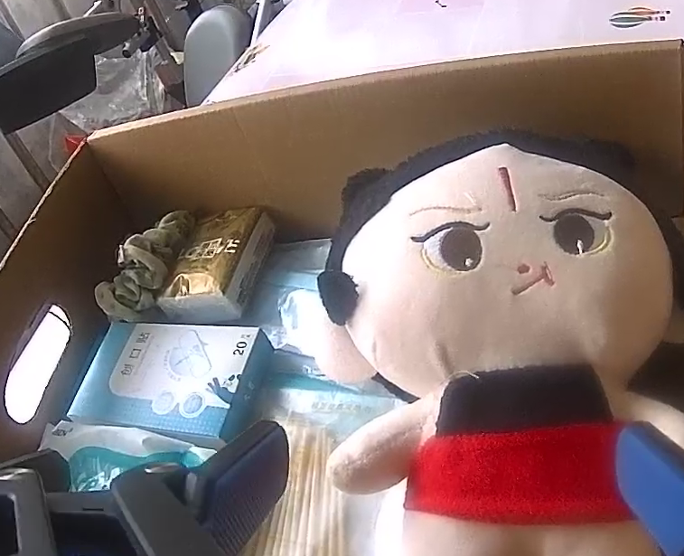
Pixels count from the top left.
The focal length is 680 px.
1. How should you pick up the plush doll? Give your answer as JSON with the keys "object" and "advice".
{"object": "plush doll", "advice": "Grip the soft body gently but firmly, and lift it slowly so it doesn't catch on the side of the box."}
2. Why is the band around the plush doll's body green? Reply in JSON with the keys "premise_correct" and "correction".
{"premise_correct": false, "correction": "The band around the doll's body is red, not green."}
3. what is distance of the pink table located at (623, 12) to the camera
Measure in mm.
The pink table located at (623, 12) sits 668 millimeters from the camera.
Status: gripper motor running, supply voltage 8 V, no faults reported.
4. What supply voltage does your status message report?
The reported supply voltage is 8 V.
5. For this image, determine the depth of the plush doll located at (514, 337). Measure in mm.
The plush doll located at (514, 337) lies at roughly 282 millimeters from the camera.
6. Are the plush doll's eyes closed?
No, the doll's eyes are open.
